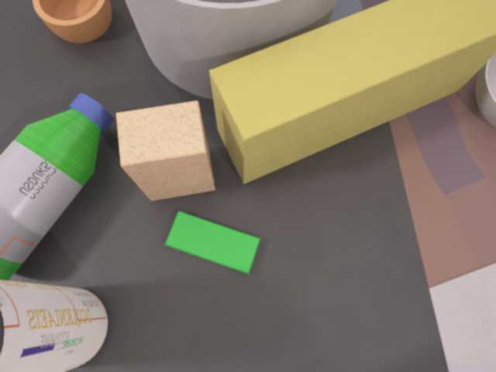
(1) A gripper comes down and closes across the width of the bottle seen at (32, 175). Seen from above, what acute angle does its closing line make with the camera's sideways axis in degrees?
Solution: 30 deg
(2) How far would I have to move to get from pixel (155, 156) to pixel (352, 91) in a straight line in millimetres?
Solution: 124 mm
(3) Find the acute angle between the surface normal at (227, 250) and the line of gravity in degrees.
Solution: 0 deg
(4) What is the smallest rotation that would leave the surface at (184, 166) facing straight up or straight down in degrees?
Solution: 90 deg
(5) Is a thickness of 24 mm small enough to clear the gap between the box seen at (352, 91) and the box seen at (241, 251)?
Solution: yes
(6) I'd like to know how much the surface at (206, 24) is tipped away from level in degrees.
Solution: 90 deg
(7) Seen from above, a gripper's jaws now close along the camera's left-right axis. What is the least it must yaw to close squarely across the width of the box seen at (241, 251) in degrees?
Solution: 74 deg
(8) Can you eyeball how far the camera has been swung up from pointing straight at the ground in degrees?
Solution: 17 deg
